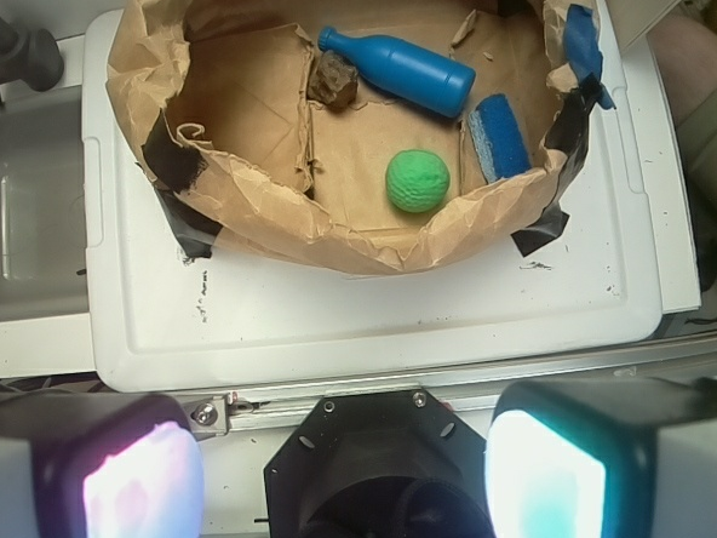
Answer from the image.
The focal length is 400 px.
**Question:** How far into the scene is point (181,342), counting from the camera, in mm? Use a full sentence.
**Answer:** Seen from the camera, point (181,342) lies at a depth of 276 mm.

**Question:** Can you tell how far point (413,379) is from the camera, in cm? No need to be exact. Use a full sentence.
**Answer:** Point (413,379) is at a depth of 28 cm.

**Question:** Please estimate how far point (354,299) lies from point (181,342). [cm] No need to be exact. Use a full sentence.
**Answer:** The vector from point (354,299) to point (181,342) has a length of 13 cm.

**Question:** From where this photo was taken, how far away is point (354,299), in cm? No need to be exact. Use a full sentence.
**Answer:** From where the picture was taken, point (354,299) is about 28 cm away.

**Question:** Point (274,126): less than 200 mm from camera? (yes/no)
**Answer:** no

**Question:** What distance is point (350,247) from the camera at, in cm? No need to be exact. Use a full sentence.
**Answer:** Looking through the camera, point (350,247) is about 15 cm away.

